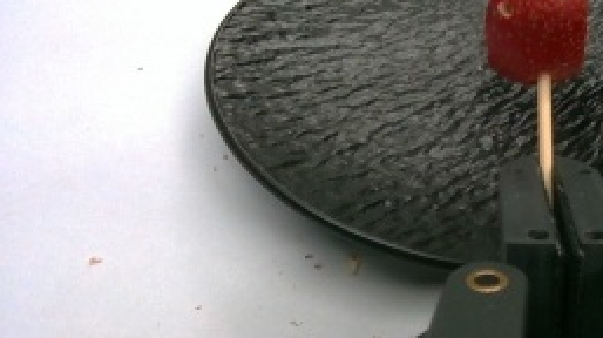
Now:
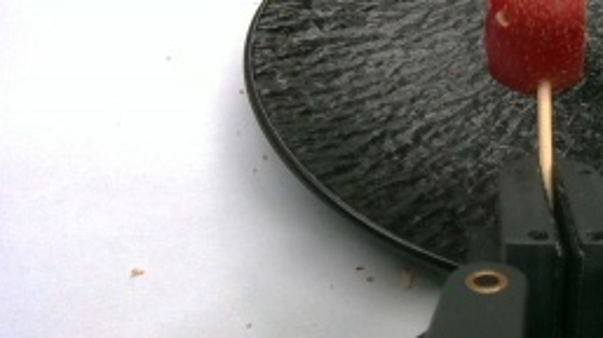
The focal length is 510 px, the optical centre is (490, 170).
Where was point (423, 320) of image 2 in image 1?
[367, 303]
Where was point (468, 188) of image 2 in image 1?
[414, 181]
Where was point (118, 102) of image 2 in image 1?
[89, 108]
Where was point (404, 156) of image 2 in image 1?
[356, 152]
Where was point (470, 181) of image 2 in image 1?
[418, 175]
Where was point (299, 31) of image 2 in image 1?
[261, 41]
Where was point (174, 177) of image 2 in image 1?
[138, 175]
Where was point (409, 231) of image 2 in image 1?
[350, 216]
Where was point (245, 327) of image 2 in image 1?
[194, 309]
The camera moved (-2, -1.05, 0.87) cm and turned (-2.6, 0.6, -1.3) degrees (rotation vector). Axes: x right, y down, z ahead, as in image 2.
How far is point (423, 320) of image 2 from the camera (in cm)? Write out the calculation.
In image 1: (367, 303)
Lens distortion: small
Corrected for the turn = (367, 303) rotated by (2.6, -0.6, 1.3) degrees = (360, 276)
Disparity in x = 360 - 423 = -63 px
Pixels from centre = 360 - 490 = -130 px
Depth = (focal length · move right - pixels from centre · move ahead) / disparity = (510 · (-2) - (-130) · 0.87) / (-63) = (-1020 - (-113.1)) / (-63) = -906.9 / (-63) = 14.4 cm
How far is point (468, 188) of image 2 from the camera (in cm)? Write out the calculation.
In image 1: (414, 181)
Lens distortion: small
Corrected for the turn = (414, 181) rotated by (2.6, -0.6, 1.3) degrees = (409, 156)
Disparity in x = 409 - 468 = -59 px
Pixels from centre = 409 - 490 = -81 px
Depth = (focal length · move right - pixels from centre · move ahead) / disparity = (510 · (-2) - (-81) · 0.87) / (-59) = (-1020 - (-70.47)) / (-59) = -949.53 / (-59) = 16.1 cm
